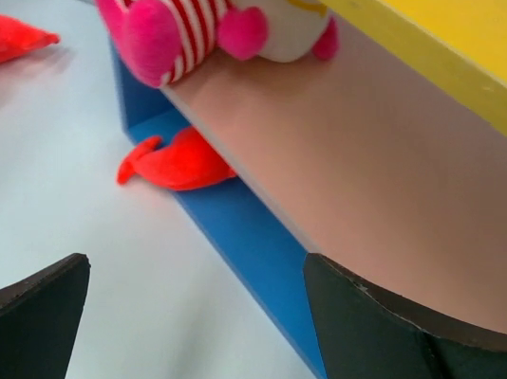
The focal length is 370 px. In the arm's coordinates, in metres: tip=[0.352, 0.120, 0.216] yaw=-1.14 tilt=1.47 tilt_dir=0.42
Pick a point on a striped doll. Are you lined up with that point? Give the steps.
Striped doll: pixel (165, 25)
Spot straight below the gripper: (178, 365)
Offset right in the image ~ -0.021 m
Offset up in the image ~ 0.153 m
Image right, in the arm's axes = (cos(yaw), sin(yaw)) = (cos(-1.14), sin(-1.14)) = (0.418, -0.909)
Image up, in the arm's axes = (-sin(yaw), cos(yaw)) = (0.909, 0.418)
Move = offset right * image right + offset up * image up = -0.021 * (0.418, -0.909) + 0.153 * (0.909, 0.418) = (0.130, 0.083) m
Goal = tip + move = (0.352, 0.120) + (0.130, 0.083) = (0.482, 0.203) m
Distance to move = sqrt(0.130**2 + 0.083**2) = 0.154 m
Lined up (within 0.02 m)? 0.154 >= 0.02, so no
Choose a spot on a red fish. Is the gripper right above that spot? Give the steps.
Red fish: pixel (184, 165)
Spot straight below the gripper: (178, 365)
Offset right in the image ~ -0.002 m
Offset up in the image ~ 0.167 m
Image right, in the arm's axes = (cos(yaw), sin(yaw)) = (cos(-1.14), sin(-1.14)) = (0.418, -0.909)
Image up, in the arm's axes = (-sin(yaw), cos(yaw)) = (0.909, 0.418)
Move = offset right * image right + offset up * image up = -0.002 * (0.418, -0.909) + 0.167 * (0.909, 0.418) = (0.151, 0.072) m
Goal = tip + move = (0.352, 0.120) + (0.151, 0.072) = (0.503, 0.192) m
Distance to move = sqrt(0.151**2 + 0.072**2) = 0.167 m
Lined up (within 0.02 m)? 0.167 >= 0.02, so no
